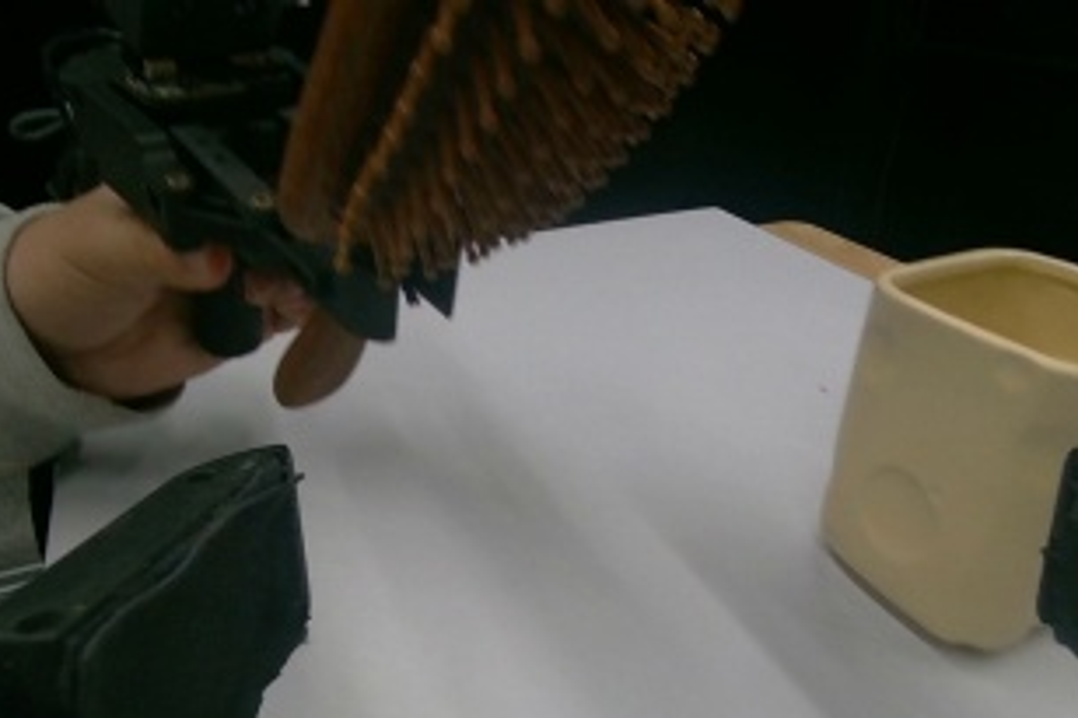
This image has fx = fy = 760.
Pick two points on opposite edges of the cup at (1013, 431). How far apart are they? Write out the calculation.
Actual size: about 13.5 cm
Endpoints: (940, 640), (1072, 263)
Size in the image = sqrt((1072 - 940)^2 + (640 - 263)^2) = 399 px
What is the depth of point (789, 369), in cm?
42.6
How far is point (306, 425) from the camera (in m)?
0.362
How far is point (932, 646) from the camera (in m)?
0.257
